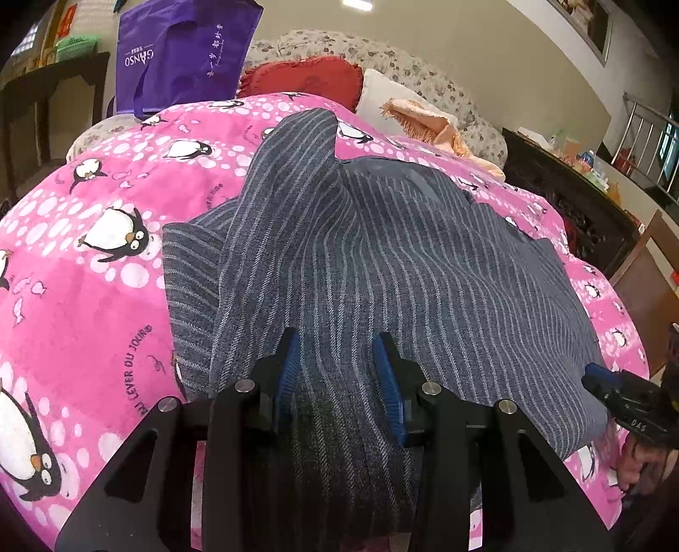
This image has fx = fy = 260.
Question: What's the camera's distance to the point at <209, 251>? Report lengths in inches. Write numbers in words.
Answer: five inches

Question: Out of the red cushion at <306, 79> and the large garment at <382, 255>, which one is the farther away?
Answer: the red cushion

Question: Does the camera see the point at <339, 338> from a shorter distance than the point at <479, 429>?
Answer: no

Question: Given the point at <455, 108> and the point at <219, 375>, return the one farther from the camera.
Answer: the point at <455, 108>

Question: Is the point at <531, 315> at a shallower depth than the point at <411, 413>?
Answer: no

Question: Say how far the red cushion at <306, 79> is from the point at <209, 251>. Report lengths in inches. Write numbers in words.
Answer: thirty-two inches

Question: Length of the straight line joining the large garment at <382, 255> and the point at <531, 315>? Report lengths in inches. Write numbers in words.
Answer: five inches

